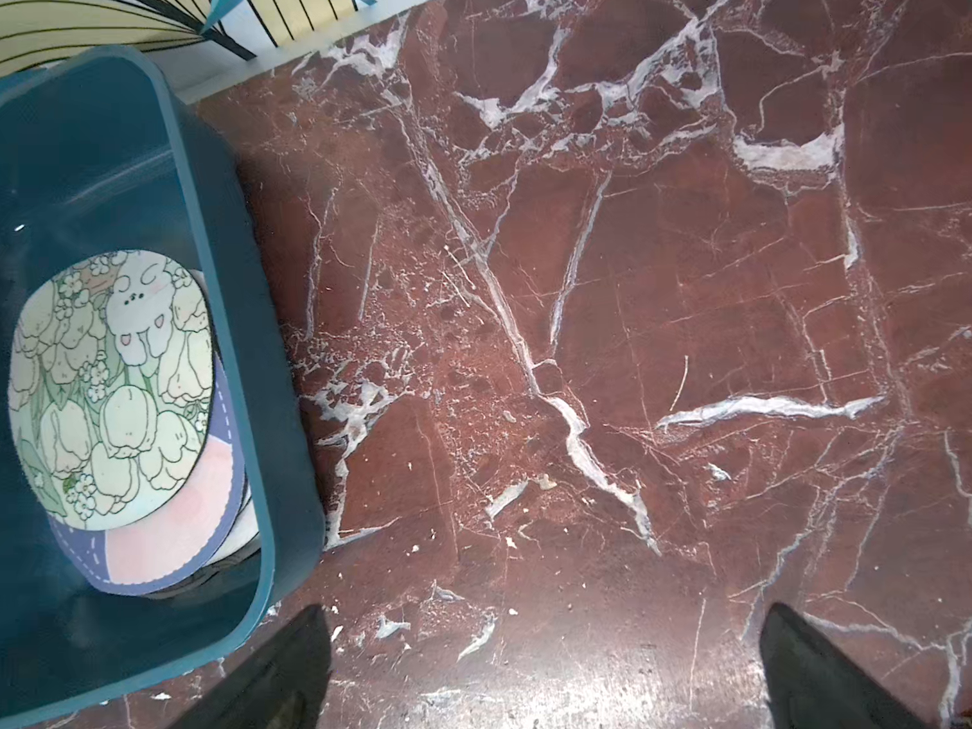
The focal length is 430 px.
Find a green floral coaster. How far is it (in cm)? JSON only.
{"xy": [113, 346], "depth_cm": 29.2}
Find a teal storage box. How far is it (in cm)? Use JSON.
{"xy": [83, 167], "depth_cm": 32.4}
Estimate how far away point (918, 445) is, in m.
0.251
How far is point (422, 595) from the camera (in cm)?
28.8
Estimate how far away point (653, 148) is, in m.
0.287
